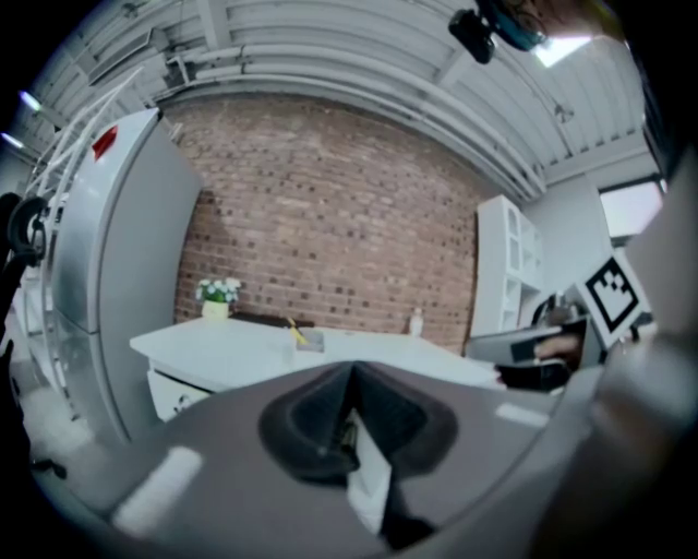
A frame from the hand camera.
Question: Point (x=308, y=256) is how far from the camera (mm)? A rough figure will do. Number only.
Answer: 898

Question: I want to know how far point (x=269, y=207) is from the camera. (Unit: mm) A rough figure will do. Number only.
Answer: 848

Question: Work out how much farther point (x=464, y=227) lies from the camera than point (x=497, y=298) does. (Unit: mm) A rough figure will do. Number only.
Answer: 244

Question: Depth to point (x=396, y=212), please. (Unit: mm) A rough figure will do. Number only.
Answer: 1037

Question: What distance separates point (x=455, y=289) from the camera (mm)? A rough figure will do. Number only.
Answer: 1151

